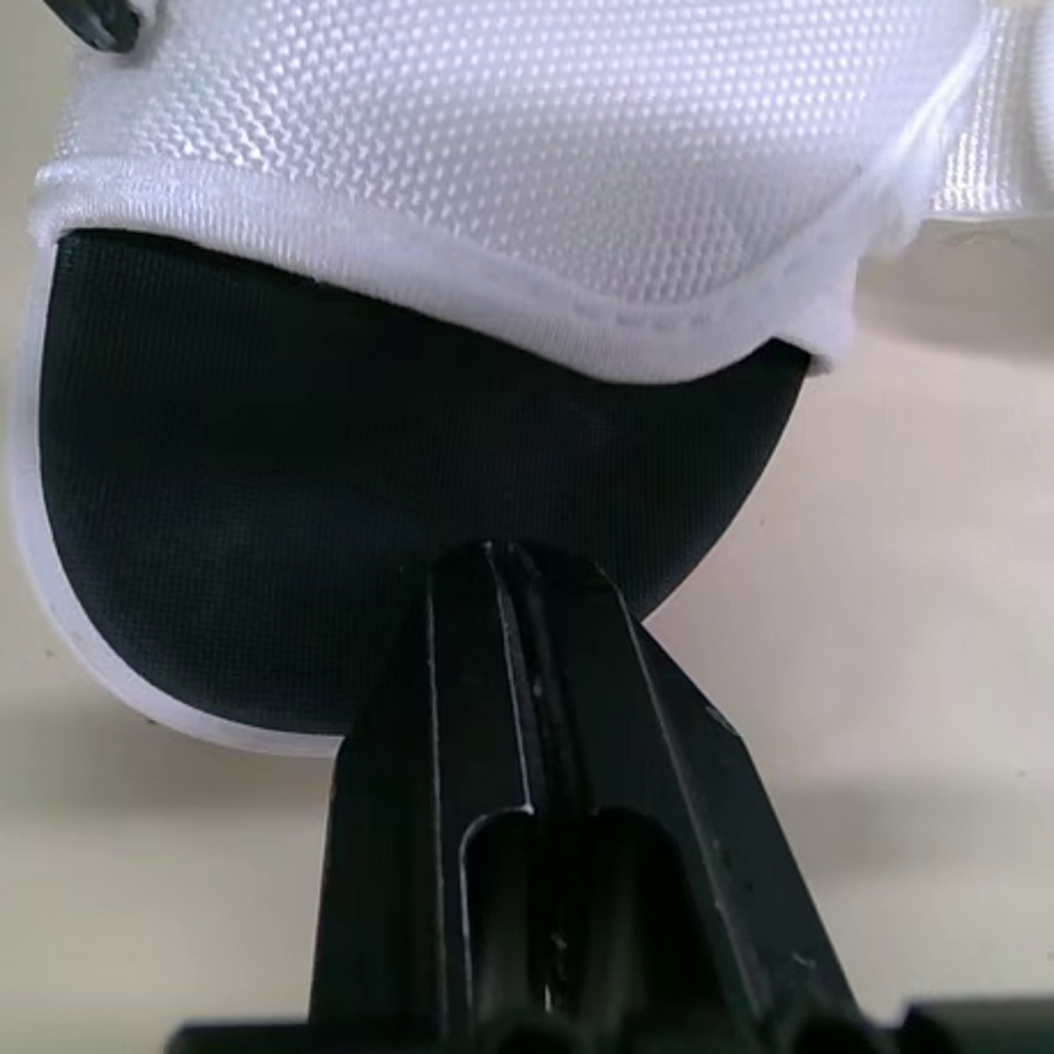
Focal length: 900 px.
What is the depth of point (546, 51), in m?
0.083
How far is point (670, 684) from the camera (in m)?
0.071
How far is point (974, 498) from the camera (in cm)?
13.5
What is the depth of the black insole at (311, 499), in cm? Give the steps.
Real size ~ 7.5 cm
Endpoints: (43, 454), (694, 565)
Size in the image = sqrt((694 - 43)**2 + (565 - 454)**2) = 660 px
Depth = focal length * real size / size in the image = 900 * 7.5 / 660 = 10.2 cm
